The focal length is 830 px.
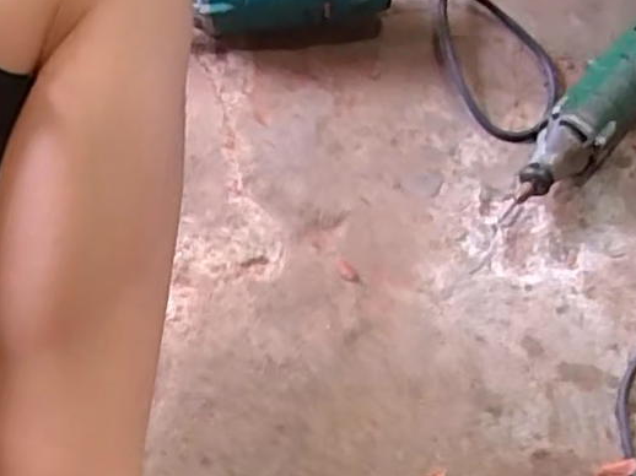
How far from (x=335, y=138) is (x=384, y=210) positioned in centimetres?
7.7

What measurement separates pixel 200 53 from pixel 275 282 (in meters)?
0.217

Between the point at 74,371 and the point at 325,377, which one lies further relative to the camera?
the point at 325,377

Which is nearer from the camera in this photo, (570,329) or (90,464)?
(90,464)

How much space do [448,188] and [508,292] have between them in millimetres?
92

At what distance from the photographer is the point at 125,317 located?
0.373m

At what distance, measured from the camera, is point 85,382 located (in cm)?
35.9

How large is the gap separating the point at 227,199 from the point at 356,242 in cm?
9.8

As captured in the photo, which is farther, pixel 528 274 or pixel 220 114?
pixel 220 114

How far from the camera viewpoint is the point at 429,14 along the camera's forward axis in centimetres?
68.7

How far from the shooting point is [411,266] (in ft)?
1.889

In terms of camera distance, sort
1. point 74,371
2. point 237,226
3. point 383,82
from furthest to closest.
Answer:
point 383,82
point 237,226
point 74,371

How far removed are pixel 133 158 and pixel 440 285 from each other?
259 mm

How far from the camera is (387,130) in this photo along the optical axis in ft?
2.097

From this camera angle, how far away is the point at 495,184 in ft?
1.999

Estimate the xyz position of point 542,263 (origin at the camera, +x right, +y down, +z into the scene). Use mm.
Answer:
(159, 18, 579)

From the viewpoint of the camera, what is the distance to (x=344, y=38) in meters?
0.674

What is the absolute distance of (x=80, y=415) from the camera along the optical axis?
14.11 inches

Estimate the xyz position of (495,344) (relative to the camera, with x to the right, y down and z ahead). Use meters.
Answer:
(0.119, 0.071, 0.547)

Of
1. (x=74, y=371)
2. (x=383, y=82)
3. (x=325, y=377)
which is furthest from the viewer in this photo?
(x=383, y=82)

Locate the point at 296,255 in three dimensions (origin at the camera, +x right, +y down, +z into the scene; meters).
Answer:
(-0.014, 0.012, 0.579)

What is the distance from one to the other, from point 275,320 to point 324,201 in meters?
0.099

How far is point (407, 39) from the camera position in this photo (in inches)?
27.07
